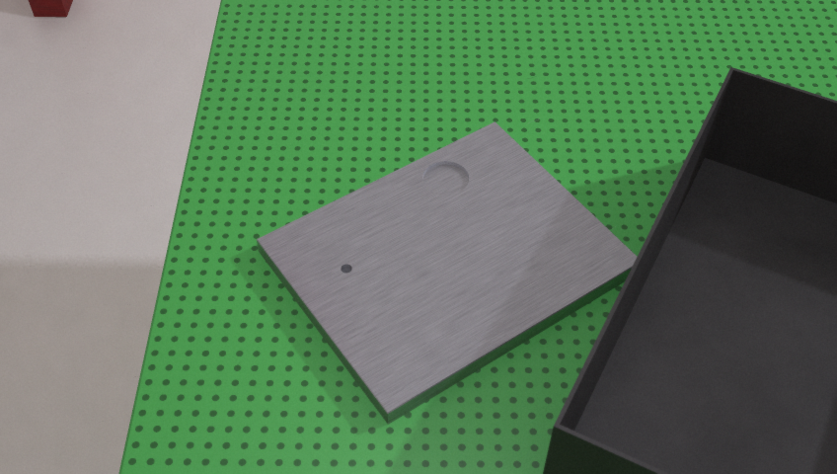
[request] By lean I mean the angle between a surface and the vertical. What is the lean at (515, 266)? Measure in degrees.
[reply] 90 deg.
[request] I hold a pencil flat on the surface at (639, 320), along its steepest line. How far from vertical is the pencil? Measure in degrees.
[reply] 90 deg.
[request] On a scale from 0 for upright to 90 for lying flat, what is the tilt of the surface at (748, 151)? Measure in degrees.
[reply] 0 deg.
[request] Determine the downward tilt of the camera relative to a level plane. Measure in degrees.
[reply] 50 deg.
